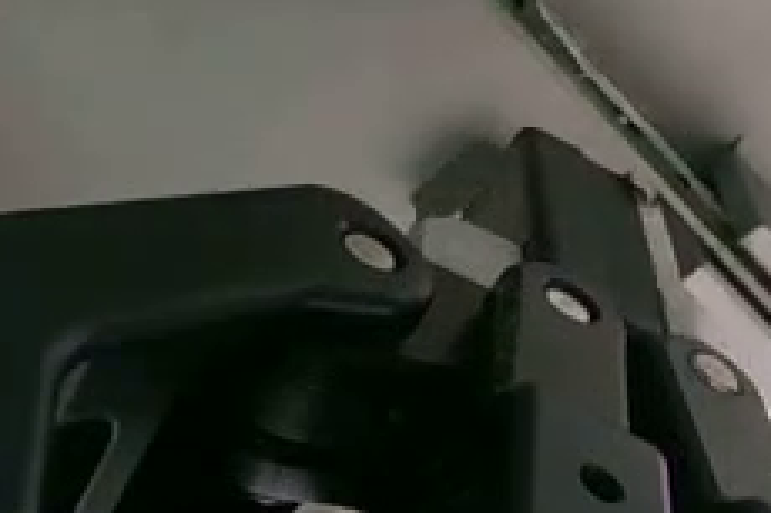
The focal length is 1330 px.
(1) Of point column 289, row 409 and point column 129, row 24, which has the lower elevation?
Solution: Point column 129, row 24.
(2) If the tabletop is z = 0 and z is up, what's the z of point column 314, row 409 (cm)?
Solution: 10.4 cm.
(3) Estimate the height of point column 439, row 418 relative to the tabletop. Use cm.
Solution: 10.1 cm.
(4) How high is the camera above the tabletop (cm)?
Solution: 19.2 cm.
